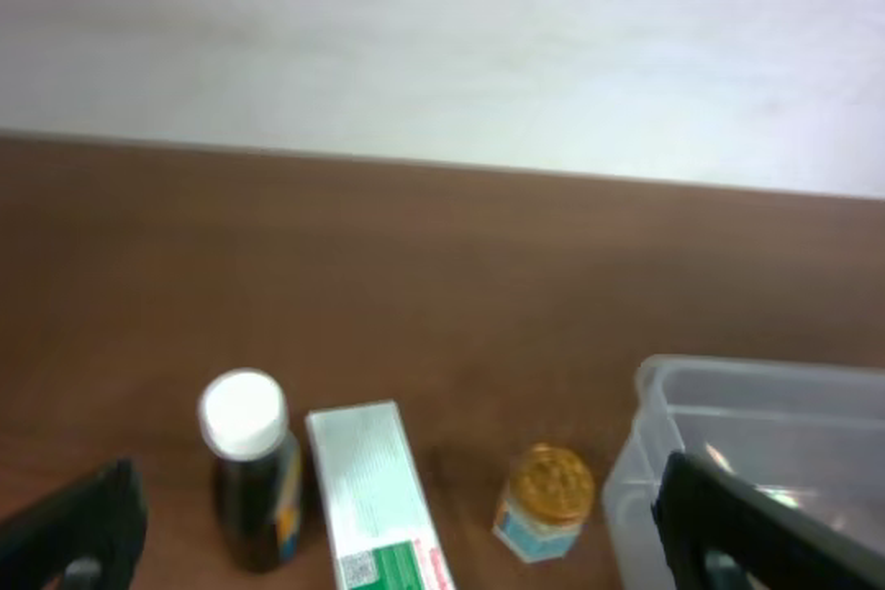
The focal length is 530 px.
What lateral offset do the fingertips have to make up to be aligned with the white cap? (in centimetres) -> left by 6.3 cm
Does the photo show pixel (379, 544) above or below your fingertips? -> below
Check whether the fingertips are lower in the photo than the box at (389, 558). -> no
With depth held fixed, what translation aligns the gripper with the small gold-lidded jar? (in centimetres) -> right by 6.9 cm and down by 12.6 cm
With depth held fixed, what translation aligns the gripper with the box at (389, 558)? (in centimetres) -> left by 0.7 cm and down by 14.6 cm
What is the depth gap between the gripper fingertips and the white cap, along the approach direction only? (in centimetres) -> 9.6 cm
